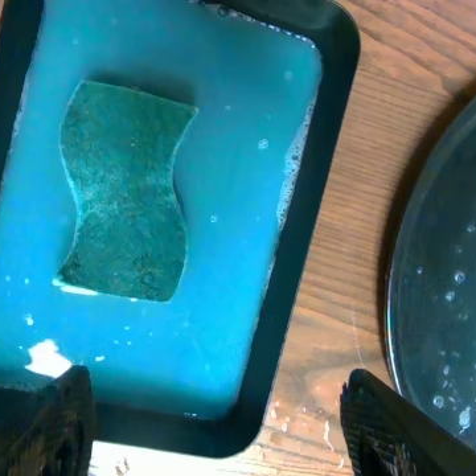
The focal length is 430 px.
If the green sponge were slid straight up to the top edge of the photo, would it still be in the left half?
yes
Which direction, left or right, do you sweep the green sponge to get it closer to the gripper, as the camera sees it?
right
